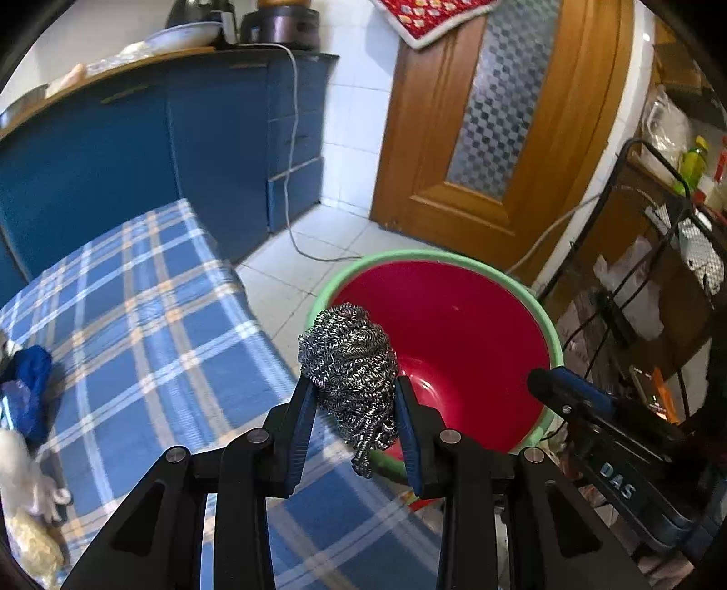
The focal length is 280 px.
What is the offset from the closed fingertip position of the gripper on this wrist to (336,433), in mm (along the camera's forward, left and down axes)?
(21, 11, 37)

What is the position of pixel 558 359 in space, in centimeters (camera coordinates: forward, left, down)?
(21.6, -19.4, 4.8)

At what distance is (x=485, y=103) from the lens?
2.413ft

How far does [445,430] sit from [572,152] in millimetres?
1196

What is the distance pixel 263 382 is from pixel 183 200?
30.1 cm

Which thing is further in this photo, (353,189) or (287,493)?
(353,189)

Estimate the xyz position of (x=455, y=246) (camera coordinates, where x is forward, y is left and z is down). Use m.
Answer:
(1.204, -0.449, -0.288)

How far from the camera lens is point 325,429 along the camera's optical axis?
0.152 meters

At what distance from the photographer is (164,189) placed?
54.9 cm

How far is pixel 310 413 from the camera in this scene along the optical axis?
102mm

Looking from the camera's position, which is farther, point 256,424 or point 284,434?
point 256,424

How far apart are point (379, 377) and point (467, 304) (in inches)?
10.41

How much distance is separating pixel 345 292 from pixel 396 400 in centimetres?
17.8

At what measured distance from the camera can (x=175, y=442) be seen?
0.426 feet

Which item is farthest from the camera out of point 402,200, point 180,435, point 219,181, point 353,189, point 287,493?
point 353,189

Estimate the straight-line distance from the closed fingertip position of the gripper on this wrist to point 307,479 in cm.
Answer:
6.3

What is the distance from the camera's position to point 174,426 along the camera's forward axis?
5.39 inches

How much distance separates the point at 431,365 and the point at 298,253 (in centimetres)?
82.9

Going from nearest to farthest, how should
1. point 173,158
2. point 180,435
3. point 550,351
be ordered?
point 180,435 → point 550,351 → point 173,158

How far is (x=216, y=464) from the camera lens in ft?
0.213

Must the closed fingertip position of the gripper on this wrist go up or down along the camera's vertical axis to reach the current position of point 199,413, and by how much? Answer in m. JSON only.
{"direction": "down", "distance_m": 0.030}

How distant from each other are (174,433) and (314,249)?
1.072 metres

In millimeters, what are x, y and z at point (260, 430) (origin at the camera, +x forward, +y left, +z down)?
(76, 30, 37)

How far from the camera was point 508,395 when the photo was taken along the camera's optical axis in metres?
0.294

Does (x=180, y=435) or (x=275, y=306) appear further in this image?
(x=275, y=306)

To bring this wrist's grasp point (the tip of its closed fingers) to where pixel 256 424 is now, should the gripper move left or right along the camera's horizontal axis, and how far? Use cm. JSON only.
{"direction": "left", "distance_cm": 5.9}

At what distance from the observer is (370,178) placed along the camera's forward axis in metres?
1.208
